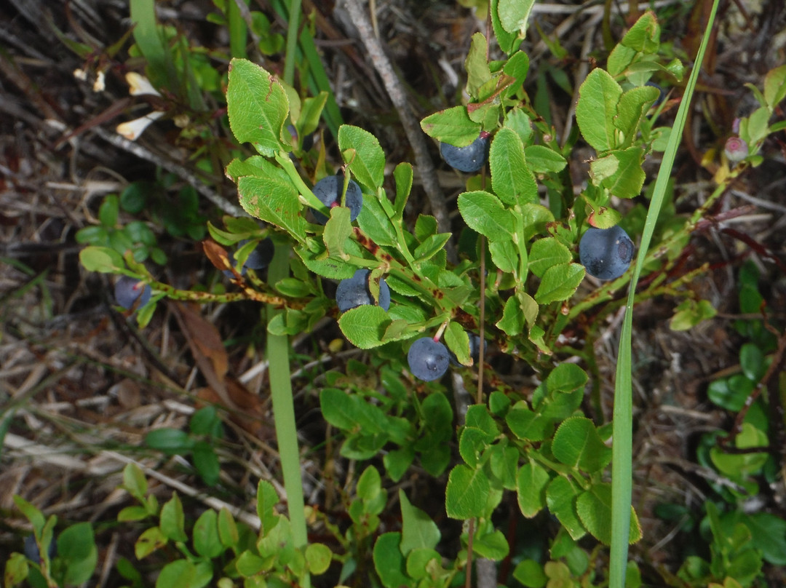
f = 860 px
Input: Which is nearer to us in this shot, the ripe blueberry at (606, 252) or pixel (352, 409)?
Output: The ripe blueberry at (606, 252).
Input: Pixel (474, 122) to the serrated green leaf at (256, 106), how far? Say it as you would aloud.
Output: Thirty millimetres.
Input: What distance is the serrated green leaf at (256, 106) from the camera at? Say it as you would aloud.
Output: One hundred seven millimetres.
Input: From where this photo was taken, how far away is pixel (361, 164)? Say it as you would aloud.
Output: One hundred sixteen millimetres.
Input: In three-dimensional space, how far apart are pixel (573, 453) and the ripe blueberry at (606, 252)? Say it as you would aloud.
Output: Thirty-one millimetres.
